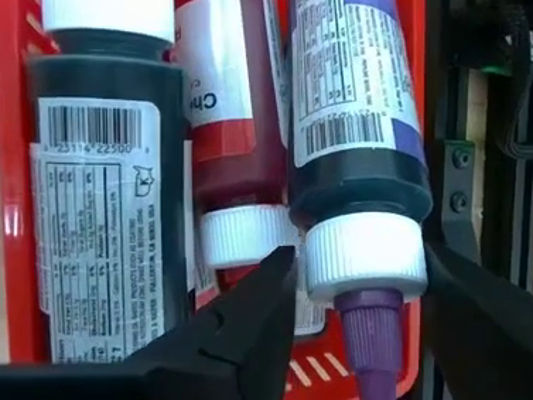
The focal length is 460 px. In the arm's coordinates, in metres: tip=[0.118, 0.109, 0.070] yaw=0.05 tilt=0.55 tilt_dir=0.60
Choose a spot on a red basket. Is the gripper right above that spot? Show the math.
Red basket: at (6, 153)
Spot straight below the gripper: (371, 270)
Gap right in the picture ≈ -0.075 m
Gap up in the picture ≈ 0.027 m
Picture right, in the arm's axes = (cos(yaw), sin(yaw)) = (cos(0.05), sin(0.05)) = (0.999, 0.050)
Picture up, in the arm's axes = (-sin(yaw), cos(yaw)) = (-0.050, 0.999)
Move = gap right * picture right + gap up * picture up = -0.075 * (0.999, 0.050) + 0.027 * (-0.050, 0.999) = (-0.076, 0.023) m
Target = tip + move = (0.118, 0.109) + (-0.076, 0.023) = (0.042, 0.132) m
Distance to move = sqrt((-0.076)^2 + 0.023^2) = 0.079 m
Lined up (within 0.02 m)? 0.079 >= 0.02, so no
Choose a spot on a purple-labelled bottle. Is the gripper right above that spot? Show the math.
Purple-labelled bottle: at (356, 153)
Spot straight below the gripper: (371, 270)
Gap right in the picture ≈ -0.008 m
Gap up in the picture ≈ 0.027 m
Picture right, in the arm's axes = (cos(yaw), sin(yaw)) = (cos(0.05), sin(0.05)) = (0.999, 0.050)
Picture up, in the arm's axes = (-sin(yaw), cos(yaw)) = (-0.050, 0.999)
Move = gap right * picture right + gap up * picture up = -0.008 * (0.999, 0.050) + 0.027 * (-0.050, 0.999) = (-0.009, 0.027) m
Target = tip + move = (0.118, 0.109) + (-0.009, 0.027) = (0.109, 0.136) m
Distance to move = sqrt((-0.009)^2 + 0.027^2) = 0.028 m
Lined up (within 0.02 m)? 0.028 >= 0.02, so no
